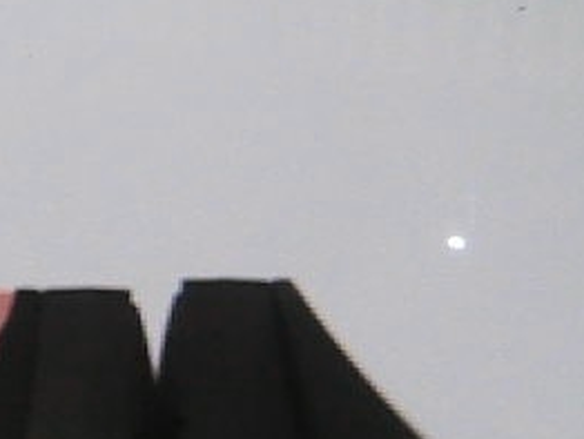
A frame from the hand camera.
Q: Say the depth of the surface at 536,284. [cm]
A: 50.6 cm
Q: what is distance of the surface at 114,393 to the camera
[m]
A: 0.097 m
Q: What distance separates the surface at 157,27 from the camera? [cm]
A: 69.5 cm
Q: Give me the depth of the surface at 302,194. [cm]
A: 55.1 cm
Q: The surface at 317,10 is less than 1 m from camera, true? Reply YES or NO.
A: YES
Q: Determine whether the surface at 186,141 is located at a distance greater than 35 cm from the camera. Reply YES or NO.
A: YES
